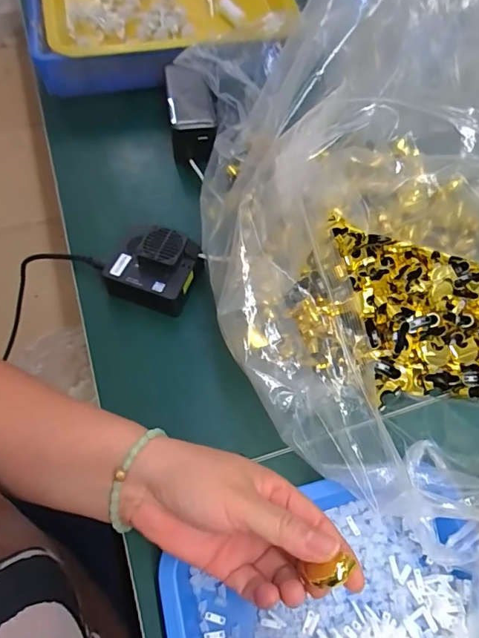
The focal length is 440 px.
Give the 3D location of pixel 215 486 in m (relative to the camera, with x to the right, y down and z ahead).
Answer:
(-0.014, 0.096, 0.253)

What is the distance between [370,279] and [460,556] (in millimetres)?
228

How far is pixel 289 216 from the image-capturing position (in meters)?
0.409

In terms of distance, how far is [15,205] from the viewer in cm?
151.4

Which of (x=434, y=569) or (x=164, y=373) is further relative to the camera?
(x=164, y=373)

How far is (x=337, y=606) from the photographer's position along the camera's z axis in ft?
1.009

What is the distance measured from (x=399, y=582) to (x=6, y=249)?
127.2 centimetres

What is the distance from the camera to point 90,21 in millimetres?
596

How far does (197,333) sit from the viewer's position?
424 millimetres

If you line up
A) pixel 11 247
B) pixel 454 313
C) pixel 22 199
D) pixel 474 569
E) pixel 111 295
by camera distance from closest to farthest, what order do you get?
pixel 474 569
pixel 454 313
pixel 111 295
pixel 11 247
pixel 22 199

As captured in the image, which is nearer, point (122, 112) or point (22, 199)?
point (122, 112)

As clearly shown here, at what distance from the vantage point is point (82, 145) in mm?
561

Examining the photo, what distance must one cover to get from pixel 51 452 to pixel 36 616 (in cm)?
9.0

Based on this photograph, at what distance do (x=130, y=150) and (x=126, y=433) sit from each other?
0.392 metres

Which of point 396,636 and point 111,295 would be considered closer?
point 396,636

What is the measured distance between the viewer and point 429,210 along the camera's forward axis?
0.442 metres

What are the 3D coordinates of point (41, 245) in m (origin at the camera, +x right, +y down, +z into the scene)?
(-0.556, -0.207, 1.234)

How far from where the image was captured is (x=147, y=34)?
0.589m

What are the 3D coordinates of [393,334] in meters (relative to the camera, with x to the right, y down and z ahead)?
(0.138, 0.014, 0.398)

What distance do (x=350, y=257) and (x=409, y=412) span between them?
15.2cm

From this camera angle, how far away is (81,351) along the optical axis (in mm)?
831

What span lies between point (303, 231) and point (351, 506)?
237 mm

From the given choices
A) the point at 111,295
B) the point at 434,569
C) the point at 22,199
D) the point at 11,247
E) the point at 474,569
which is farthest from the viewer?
the point at 22,199
